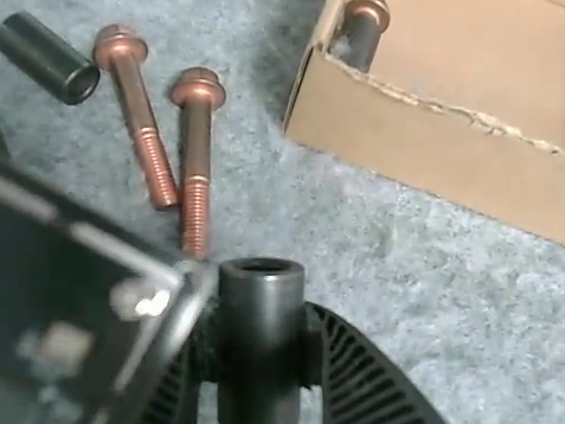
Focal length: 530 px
the cardboard box at x=451, y=161 depth from viewpoint: 18.8 cm.
depth at the held sleeve at x=259, y=374: 11.2 cm.
pixel x=287, y=355 observed depth: 11.4 cm.
pixel x=482, y=154 depth (from camera): 18.0 cm.
nearer to lens (pixel x=78, y=92 / pixel x=296, y=53): Pixel x=78, y=92.
farther of pixel x=461, y=404 and pixel x=217, y=32: Pixel x=217, y=32.
the held sleeve at x=259, y=374 → the cardboard box at x=451, y=161 length: 11.3 cm.
